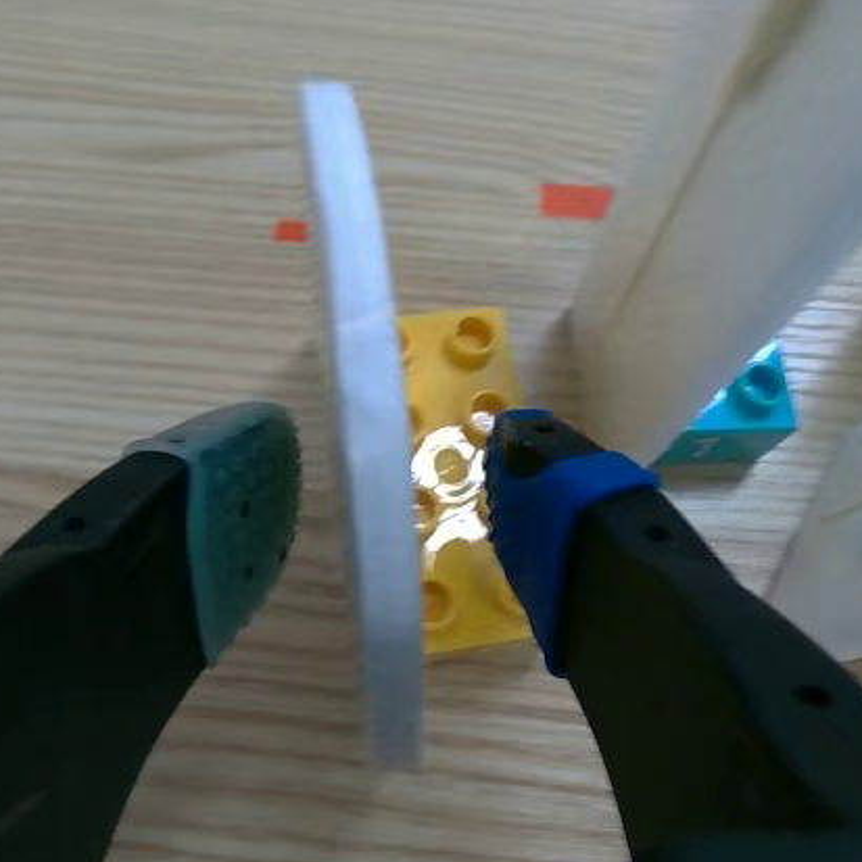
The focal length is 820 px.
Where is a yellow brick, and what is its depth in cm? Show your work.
Position in the image: (456, 349)
Edges: (454, 312), (480, 645)
Size in the image = sqrt((480 - 454)**2 + (645 - 312)**2) = 334 px
Actual size ~ 6.7 cm
Distance from the camera = focal length * actual size / size in the image = 820 * 6.7 / 334 = 16.4 cm
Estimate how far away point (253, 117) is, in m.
0.20
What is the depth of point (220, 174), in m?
0.19
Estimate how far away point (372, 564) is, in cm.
7.3
